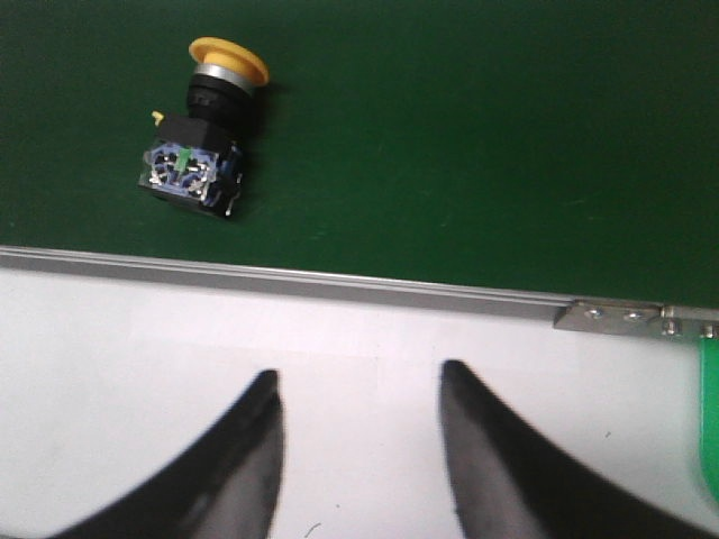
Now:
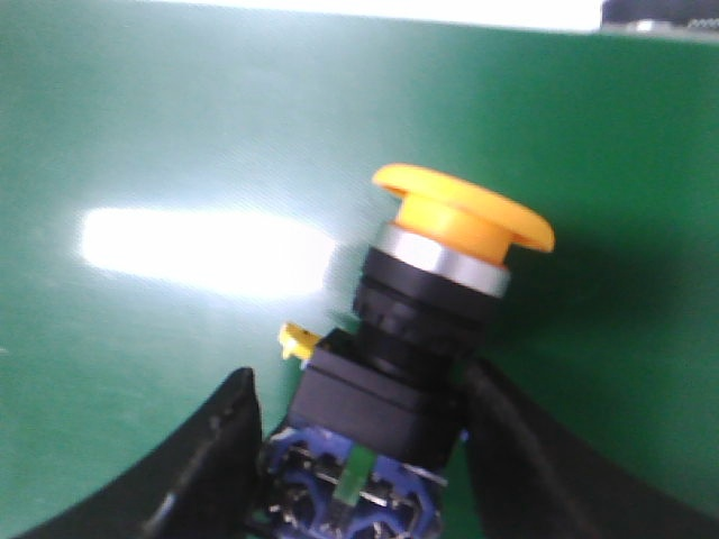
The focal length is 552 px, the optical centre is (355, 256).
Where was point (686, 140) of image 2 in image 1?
[607, 39]
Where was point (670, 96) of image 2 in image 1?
[595, 18]
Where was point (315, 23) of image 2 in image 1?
out of view
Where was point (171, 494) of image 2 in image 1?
on the gripper
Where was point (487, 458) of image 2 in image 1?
on the gripper
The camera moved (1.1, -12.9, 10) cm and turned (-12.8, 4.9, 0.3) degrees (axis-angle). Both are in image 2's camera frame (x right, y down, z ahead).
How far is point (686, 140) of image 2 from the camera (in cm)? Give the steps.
Same point in image 1: (607, 39)
Lens distortion: small
Without the rotation = (607, 39) rotated by (12.8, -4.9, -0.3) degrees = (577, -110)
Shift in y = -110 - 140 = -250 px
Pixels from centre = -110 - 256 = -366 px
Depth = (focal length × move down - pixels from centre × move ahead) / shift = (552 × (-12.9) - (-366) × 10) / (-250) = (-7120.8 - (-3660)) / (-250) = -3460.8 / (-250) = 13.8 cm
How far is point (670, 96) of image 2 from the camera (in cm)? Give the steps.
Same point in image 1: (595, 18)
Lens distortion: small
Without the rotation = (595, 18) rotated by (12.8, -4.9, -0.3) degrees = (567, -136)
Shift in y = -136 - 96 = -232 px
Pixels from centre = -136 - 256 = -392 px
Depth = (focal length × move down - pixels from centre × move ahead) / shift = (552 × (-12.9) - (-392) × 10) / (-232) = (-7120.8 - (-3920)) / (-232) = -3200.8 / (-232) = 13.8 cm
